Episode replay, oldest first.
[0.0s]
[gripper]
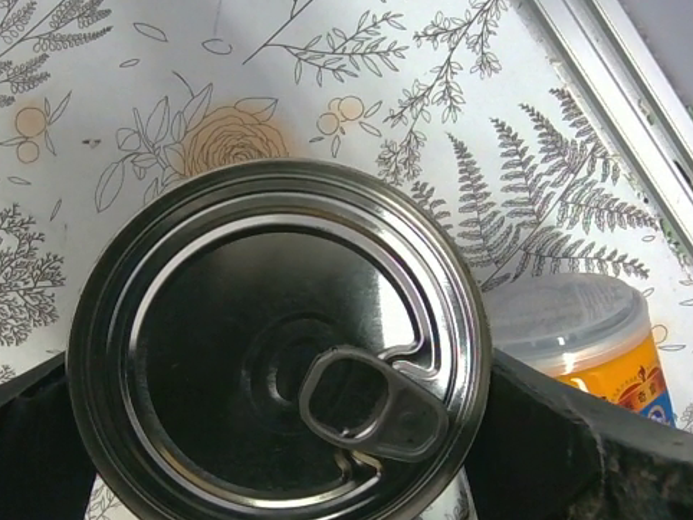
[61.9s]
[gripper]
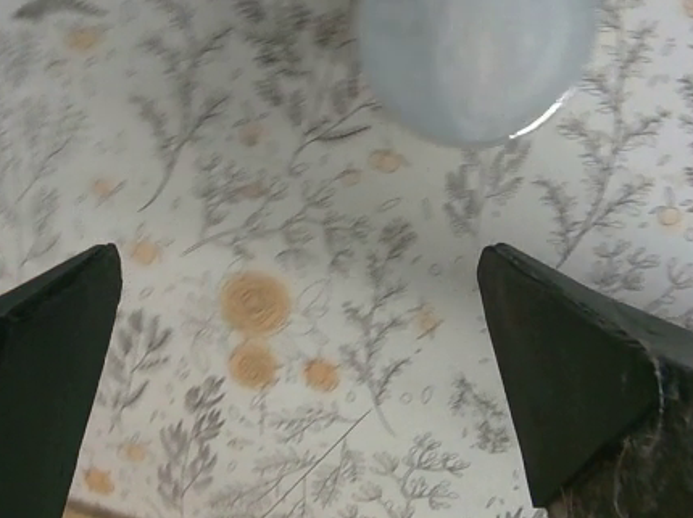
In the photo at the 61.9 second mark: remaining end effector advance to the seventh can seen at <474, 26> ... 8 centimeters
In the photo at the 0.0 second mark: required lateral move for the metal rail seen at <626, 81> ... right
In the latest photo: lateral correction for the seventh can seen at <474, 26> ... right
